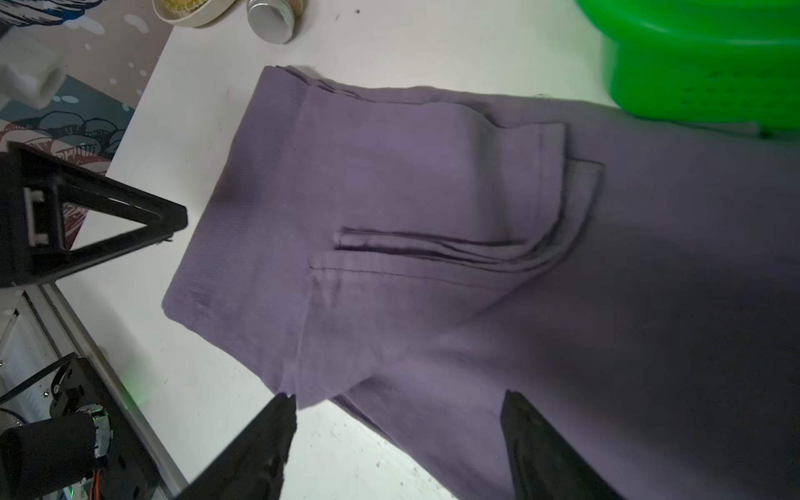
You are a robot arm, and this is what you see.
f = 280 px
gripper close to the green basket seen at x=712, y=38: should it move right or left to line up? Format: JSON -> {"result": "right"}
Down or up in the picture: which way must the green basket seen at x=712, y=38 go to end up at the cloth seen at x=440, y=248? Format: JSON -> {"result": "down"}
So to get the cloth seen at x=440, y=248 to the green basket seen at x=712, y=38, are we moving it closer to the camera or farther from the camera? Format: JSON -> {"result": "closer"}
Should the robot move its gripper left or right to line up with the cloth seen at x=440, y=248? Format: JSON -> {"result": "right"}
